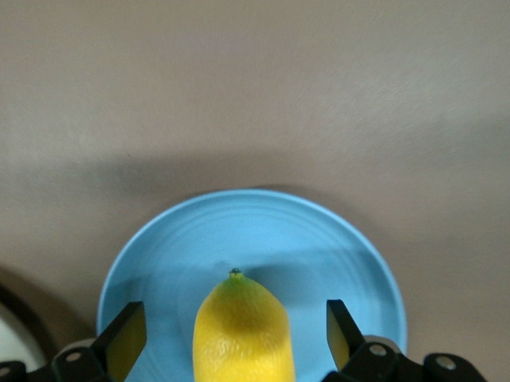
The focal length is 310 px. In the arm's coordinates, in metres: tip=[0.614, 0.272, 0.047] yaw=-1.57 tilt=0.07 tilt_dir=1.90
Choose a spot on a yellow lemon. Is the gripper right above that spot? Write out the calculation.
Yellow lemon: pixel (243, 329)
Going straight down, the gripper lands at: (238, 294)
Error right in the picture ≈ 0.004 m
Error up in the picture ≈ -0.011 m
Picture right, in the arm's axes = (cos(yaw), sin(yaw)) = (cos(-1.57), sin(-1.57)) = (0.001, -1.000)
Picture up, in the arm's axes = (-sin(yaw), cos(yaw)) = (1.000, 0.001)
Move = error right · picture right + error up · picture up = 0.004 · (0.001, -1.000) + (-0.011) · (1.000, 0.001) = (-0.011, -0.004) m
Goal = tip + move = (0.614, 0.272) + (-0.011, -0.004) = (0.603, 0.268) m
Distance to move = √((-0.011)² + (-0.004)²) = 0.012 m
Lined up (within 0.02 m)? 0.012 < 0.02, so yes
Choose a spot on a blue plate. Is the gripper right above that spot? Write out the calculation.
Blue plate: pixel (255, 231)
Going straight down, the gripper lands at: (238, 294)
Error right in the picture ≈ 0.008 m
Error up in the picture ≈ 0.028 m
Picture right, in the arm's axes = (cos(yaw), sin(yaw)) = (cos(-1.57), sin(-1.57)) = (0.001, -1.000)
Picture up, in the arm's axes = (-sin(yaw), cos(yaw)) = (1.000, 0.001)
Move = error right · picture right + error up · picture up = 0.008 · (0.001, -1.000) + 0.028 · (1.000, 0.001) = (0.028, -0.008) m
Goal = tip + move = (0.614, 0.272) + (0.028, -0.008) = (0.642, 0.264) m
Distance to move = √(0.028² + (-0.008)²) = 0.029 m
Lined up (within 0.02 m)? 0.029 ≥ 0.02, so no
